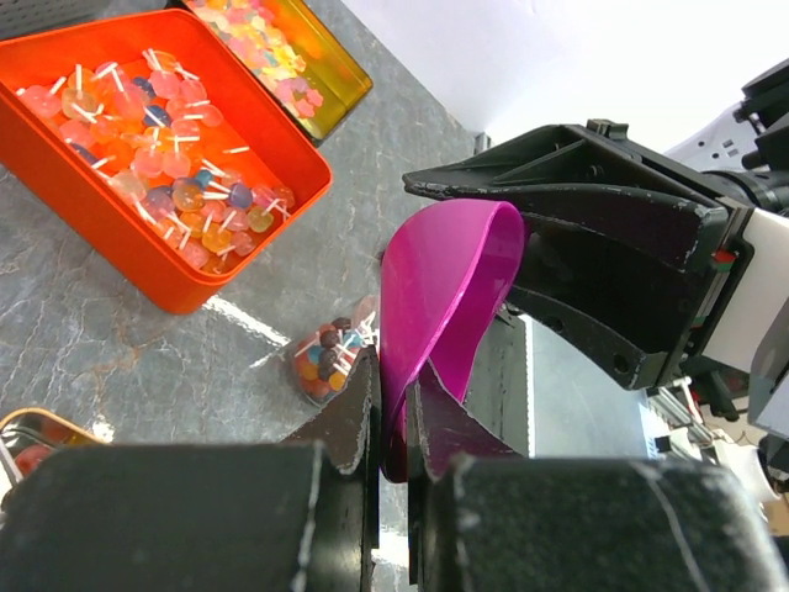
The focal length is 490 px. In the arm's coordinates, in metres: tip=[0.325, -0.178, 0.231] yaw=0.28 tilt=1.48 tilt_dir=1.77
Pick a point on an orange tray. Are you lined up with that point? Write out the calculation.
Orange tray: at (33, 153)
Going straight down, the gripper lands at: (159, 480)
Gap right in the image ~ -0.128 m
Gap up in the image ~ 0.162 m
Image right, in the arm's axes = (cos(yaw), sin(yaw)) = (cos(0.28), sin(0.28)) = (0.961, 0.276)
Image up, in the arm's axes = (-sin(yaw), cos(yaw)) = (-0.276, 0.961)
Move = gap right * image right + gap up * image up = -0.128 * (0.961, 0.276) + 0.162 * (-0.276, 0.961) = (-0.168, 0.120) m
Target = tip + move = (0.325, -0.178) + (-0.168, 0.120) = (0.157, -0.058) m
Distance to move = sqrt((-0.168)**2 + 0.120**2) = 0.206 m
Lined up (within 0.02 m)? 0.206 >= 0.02, so no
